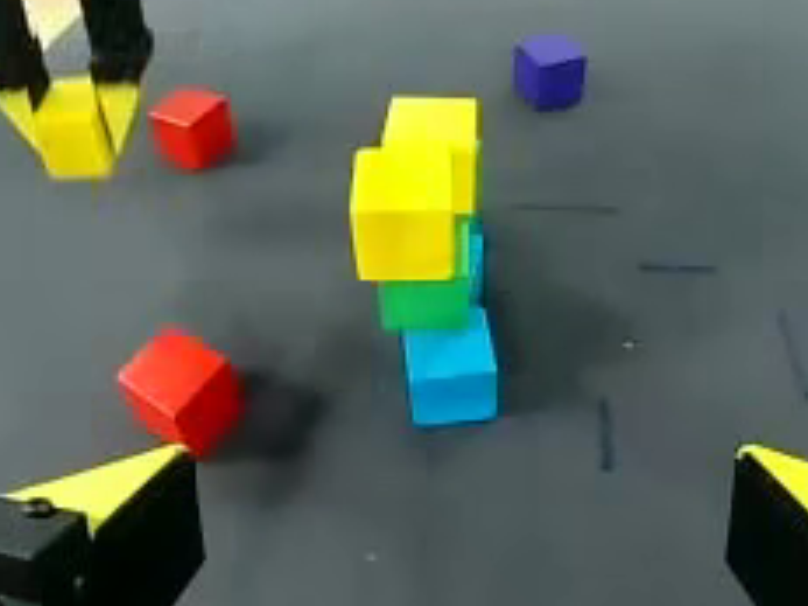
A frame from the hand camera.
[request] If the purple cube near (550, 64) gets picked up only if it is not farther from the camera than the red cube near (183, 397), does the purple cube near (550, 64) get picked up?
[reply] no
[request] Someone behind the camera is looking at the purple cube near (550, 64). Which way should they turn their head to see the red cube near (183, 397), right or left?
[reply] left
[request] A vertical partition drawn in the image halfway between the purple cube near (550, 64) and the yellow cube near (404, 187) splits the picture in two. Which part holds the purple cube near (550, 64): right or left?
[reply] right
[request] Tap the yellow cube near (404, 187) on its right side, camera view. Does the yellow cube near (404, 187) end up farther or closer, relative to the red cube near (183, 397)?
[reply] closer
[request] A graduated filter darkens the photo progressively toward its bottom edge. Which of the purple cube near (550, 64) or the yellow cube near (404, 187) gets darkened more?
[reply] the yellow cube
